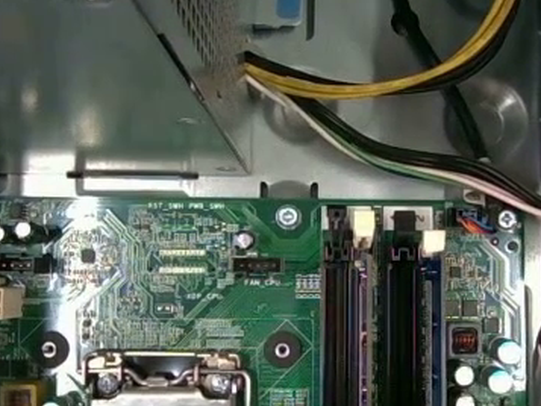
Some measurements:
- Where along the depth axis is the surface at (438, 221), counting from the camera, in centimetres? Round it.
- I'd say 20 cm.
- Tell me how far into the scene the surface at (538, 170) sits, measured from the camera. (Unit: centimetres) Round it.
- The camera is 20 cm from the surface at (538, 170).
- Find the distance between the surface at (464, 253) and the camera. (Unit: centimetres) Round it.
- Its depth is about 19 cm.
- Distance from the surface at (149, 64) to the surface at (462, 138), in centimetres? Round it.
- Roughly 14 cm.
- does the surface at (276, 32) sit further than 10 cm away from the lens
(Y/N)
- Y
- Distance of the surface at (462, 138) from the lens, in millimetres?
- The depth is 209 mm.
